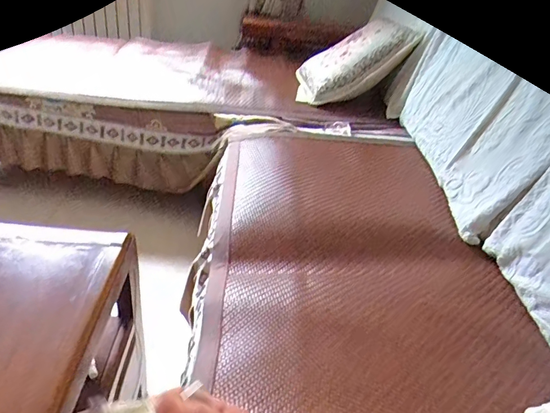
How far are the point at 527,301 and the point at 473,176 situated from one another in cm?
47.8

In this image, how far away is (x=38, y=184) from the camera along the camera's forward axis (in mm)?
1777

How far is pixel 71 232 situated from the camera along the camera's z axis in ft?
2.59

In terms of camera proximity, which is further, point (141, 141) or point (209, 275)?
point (141, 141)

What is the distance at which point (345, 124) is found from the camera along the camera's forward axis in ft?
5.03

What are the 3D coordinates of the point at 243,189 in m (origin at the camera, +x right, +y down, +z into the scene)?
(-0.085, -0.046, 1.166)

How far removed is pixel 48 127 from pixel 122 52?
678mm

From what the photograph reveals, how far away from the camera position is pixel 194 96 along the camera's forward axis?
169.8 centimetres

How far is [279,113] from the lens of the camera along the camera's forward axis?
1623 mm

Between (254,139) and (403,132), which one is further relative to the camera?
(403,132)

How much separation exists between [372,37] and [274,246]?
1125 mm

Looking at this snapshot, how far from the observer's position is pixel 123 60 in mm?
2041

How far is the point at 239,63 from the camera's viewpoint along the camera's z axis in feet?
6.77

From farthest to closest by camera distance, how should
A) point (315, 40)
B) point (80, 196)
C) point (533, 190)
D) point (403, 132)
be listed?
point (315, 40), point (80, 196), point (403, 132), point (533, 190)

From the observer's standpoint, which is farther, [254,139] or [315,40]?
[315,40]

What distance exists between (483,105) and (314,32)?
138.9 cm

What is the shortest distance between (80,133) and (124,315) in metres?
1.01

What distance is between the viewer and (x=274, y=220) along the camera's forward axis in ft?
3.27

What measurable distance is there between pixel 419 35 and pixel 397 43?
8.1 cm

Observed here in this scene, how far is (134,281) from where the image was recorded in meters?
0.84

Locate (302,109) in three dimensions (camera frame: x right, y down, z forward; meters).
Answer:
(0.108, -0.373, 1.663)

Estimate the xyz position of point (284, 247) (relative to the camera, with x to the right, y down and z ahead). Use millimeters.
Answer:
(20, 89, 936)

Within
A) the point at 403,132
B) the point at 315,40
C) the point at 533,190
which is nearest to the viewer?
the point at 533,190
